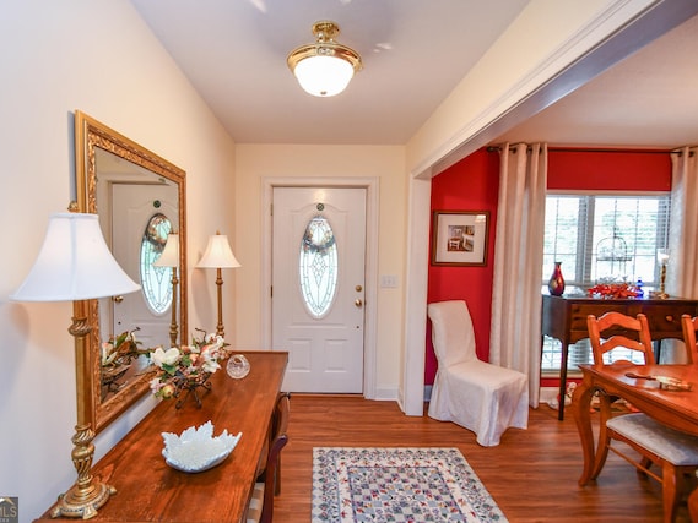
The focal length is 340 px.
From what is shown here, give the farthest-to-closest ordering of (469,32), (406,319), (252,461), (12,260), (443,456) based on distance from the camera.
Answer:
(406,319)
(443,456)
(469,32)
(252,461)
(12,260)

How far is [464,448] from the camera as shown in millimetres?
2510

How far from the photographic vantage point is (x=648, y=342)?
238 cm

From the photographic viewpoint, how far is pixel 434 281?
3235 millimetres

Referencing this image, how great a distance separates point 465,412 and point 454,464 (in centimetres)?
51

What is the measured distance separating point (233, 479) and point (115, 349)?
647 mm

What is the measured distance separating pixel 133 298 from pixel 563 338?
3154mm

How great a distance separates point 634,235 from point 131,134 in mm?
4196

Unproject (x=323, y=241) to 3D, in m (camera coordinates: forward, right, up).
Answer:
(3.22, -0.25, 0.19)

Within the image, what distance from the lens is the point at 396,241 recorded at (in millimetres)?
3193

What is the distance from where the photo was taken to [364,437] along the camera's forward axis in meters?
2.59

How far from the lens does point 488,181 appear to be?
3195 mm

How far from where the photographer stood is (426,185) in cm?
287

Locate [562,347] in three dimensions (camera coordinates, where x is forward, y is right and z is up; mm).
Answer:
(2990, 1826, -737)

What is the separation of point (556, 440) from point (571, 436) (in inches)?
6.3

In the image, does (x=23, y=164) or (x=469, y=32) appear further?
(x=469, y=32)

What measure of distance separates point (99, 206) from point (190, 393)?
896mm

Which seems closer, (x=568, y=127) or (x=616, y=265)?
(x=568, y=127)

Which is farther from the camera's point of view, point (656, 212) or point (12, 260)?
point (656, 212)

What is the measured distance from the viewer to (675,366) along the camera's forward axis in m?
2.23

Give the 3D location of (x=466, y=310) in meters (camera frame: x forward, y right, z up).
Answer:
(3.11, 1.06, -0.44)

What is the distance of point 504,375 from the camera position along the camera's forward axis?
2703mm

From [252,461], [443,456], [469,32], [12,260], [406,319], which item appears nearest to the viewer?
[12,260]
